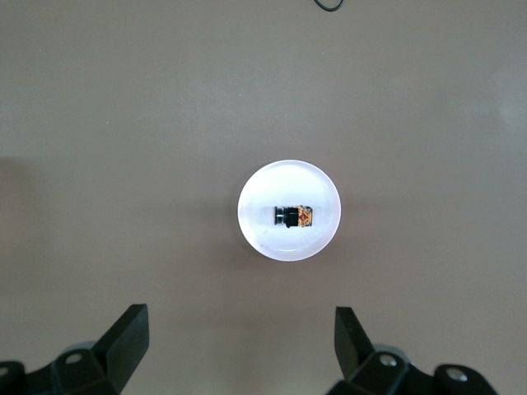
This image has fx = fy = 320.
### Depth estimate for the plate at <287, 181>, please. Use a full sentence.
Seen from the camera, the plate at <287, 181> lies at a depth of 22.8 inches.

### How far do I shift left or right to line up with the plate at <287, 181>? Use a full sentence.
The horizontal offset in the image from the tool tip to the plate at <287, 181> is 2.2 inches right.

### Determine the left-right offset of the switch at <294, 216> from the fingertips. Use a full sentence.
Seen from the wrist camera, the switch at <294, 216> is offset from the fingertips by 2.6 inches right.

